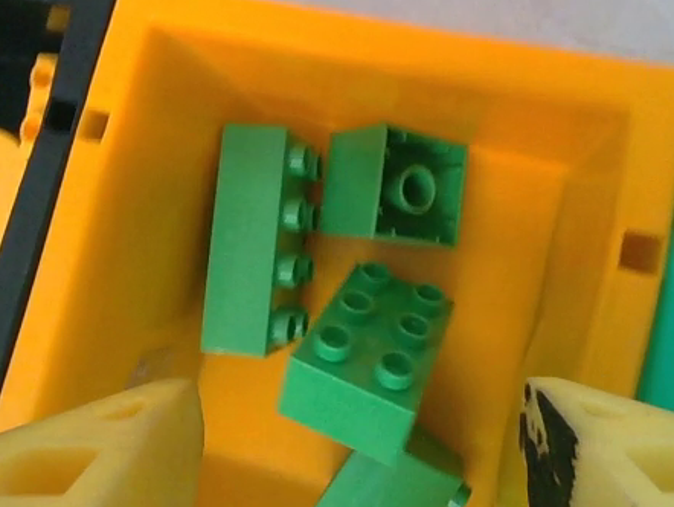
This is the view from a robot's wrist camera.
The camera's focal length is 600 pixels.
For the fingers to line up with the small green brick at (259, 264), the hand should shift 3 centimeters to the left.
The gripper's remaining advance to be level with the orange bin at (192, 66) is 7 centimeters.
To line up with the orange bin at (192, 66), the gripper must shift left.
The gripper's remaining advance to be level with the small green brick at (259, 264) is 7 centimeters.
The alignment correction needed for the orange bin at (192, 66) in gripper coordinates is 4 centimeters to the left and 3 centimeters up.
